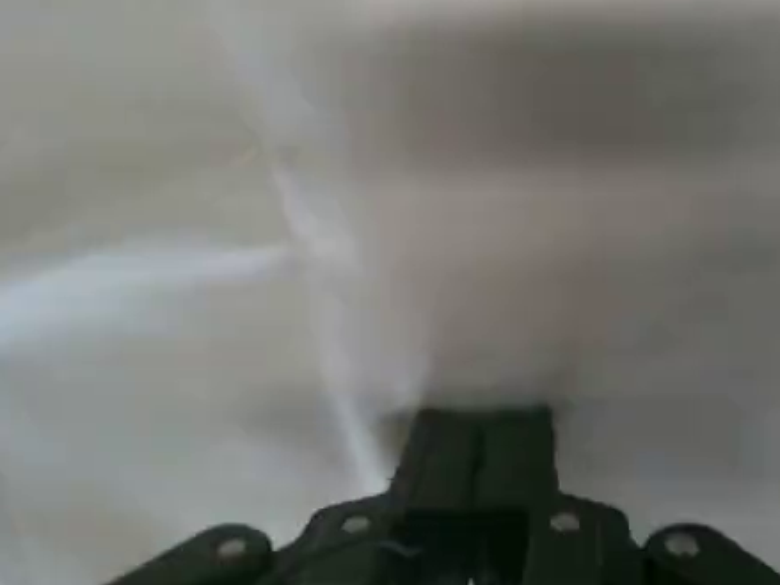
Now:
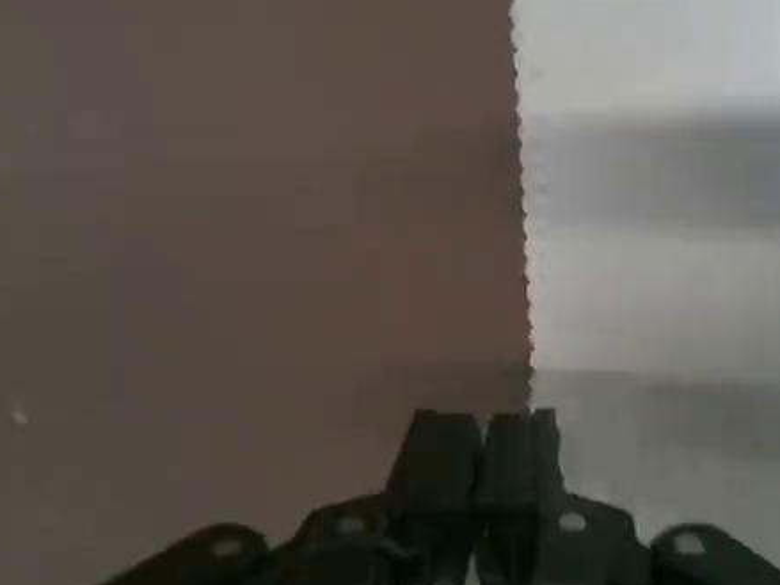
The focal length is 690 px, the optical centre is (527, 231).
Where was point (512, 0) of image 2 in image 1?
out of view
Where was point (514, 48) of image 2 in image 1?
out of view
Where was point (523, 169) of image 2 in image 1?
out of view
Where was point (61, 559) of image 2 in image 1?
out of view
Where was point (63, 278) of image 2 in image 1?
out of view
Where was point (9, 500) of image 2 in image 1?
out of view
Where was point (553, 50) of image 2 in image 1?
out of view
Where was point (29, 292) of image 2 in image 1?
out of view
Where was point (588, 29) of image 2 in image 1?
out of view
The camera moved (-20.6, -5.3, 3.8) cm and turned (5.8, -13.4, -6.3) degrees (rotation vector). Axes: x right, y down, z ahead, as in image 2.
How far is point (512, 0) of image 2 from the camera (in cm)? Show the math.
In image 1: out of view, so can't triangulate
Depth by eye ≈ 19.5 cm
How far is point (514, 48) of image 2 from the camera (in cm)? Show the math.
In image 1: out of view, so can't triangulate
Depth by eye ≈ 19.8 cm
